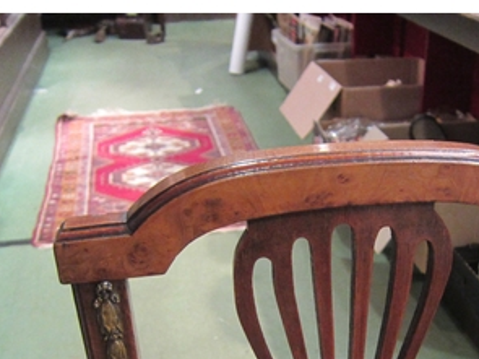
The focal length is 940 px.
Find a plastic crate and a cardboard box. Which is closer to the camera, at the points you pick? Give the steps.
Plastic crate: at (302, 56), depth ~ 386.0 cm
Cardboard box: at (354, 91), depth ~ 303.5 cm
Compare the depths: 303.5 < 386.0
Answer: cardboard box
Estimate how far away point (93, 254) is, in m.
1.049
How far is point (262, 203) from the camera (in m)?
1.049
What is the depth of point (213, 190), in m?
1.040
